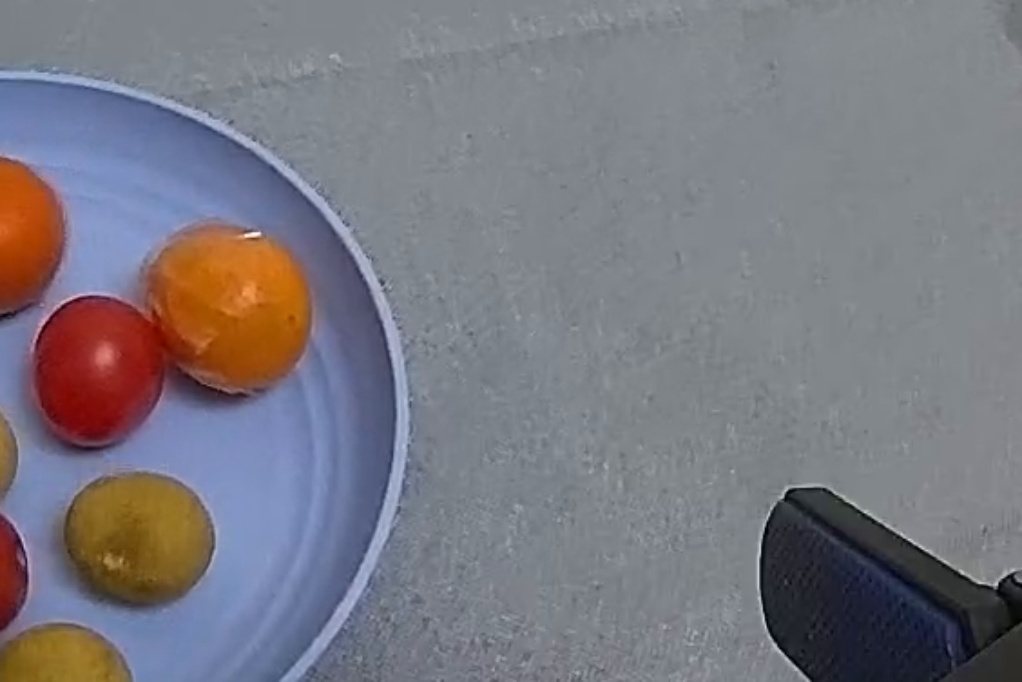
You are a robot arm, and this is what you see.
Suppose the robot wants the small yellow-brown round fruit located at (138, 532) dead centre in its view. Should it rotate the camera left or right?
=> left
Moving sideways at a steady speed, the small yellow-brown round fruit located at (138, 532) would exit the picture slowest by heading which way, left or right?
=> right
